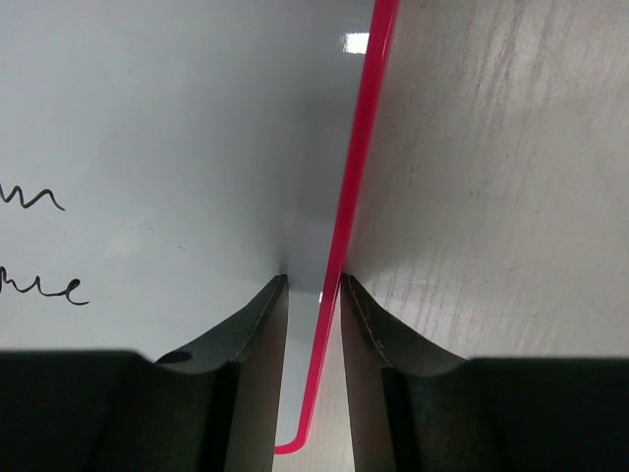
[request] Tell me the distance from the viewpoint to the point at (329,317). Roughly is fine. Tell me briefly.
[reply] Roughly 16 cm from the viewpoint.
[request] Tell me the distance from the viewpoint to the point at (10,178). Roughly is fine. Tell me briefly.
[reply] Roughly 16 cm from the viewpoint.
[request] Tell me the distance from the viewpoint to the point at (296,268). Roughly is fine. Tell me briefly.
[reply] Roughly 15 cm from the viewpoint.
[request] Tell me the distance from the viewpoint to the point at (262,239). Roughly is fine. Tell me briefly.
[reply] Roughly 15 cm from the viewpoint.
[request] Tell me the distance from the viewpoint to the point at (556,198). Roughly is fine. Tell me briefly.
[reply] Roughly 12 cm from the viewpoint.
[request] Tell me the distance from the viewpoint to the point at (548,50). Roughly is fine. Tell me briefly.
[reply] Roughly 10 cm from the viewpoint.
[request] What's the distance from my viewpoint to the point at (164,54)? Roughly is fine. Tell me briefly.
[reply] Depth: 12 cm.
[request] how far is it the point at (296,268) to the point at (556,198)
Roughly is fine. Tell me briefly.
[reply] Straight line: 9 cm.
